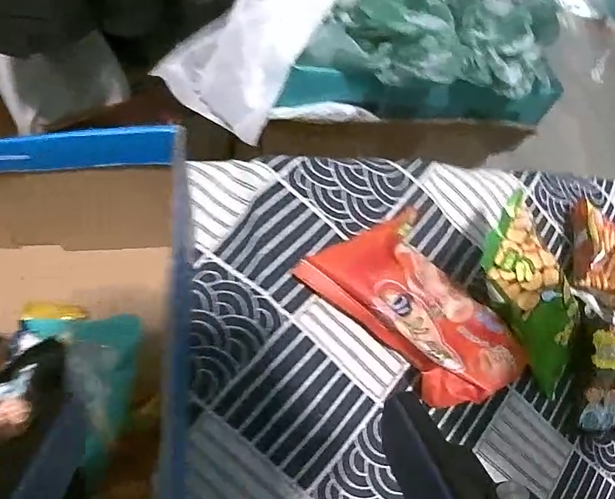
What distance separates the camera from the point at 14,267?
10.69 inches

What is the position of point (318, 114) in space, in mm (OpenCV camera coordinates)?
(12, -127, 436)

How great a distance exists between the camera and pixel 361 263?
27.6 centimetres

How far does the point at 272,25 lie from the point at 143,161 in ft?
0.804

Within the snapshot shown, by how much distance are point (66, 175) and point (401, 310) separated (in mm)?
198

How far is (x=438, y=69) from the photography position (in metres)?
0.359

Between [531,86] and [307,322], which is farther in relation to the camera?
[531,86]

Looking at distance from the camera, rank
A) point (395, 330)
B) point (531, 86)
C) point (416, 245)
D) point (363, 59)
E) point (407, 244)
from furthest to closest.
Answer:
point (531, 86) → point (363, 59) → point (416, 245) → point (407, 244) → point (395, 330)

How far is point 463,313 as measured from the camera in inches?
11.29

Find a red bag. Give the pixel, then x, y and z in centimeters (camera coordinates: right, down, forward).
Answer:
[419, 321], at (6.6, 4.1, 26.7)

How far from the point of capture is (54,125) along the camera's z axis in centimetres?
62.7

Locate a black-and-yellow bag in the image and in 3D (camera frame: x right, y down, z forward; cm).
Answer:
(613, 376), at (22.8, 8.7, 28.6)

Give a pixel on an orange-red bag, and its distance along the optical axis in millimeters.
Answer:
[604,252], 304 millimeters

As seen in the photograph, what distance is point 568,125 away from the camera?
1028 millimetres

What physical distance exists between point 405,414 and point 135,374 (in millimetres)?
138

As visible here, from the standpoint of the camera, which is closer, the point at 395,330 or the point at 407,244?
the point at 395,330

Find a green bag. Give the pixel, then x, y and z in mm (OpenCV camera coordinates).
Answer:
(531, 298), at (140, 28, 271)

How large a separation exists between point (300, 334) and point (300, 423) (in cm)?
5.2

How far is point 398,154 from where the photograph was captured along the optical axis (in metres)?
0.525

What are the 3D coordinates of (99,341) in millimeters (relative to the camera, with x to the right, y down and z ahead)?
(-89, 40, 187)

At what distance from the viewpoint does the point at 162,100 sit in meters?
0.707
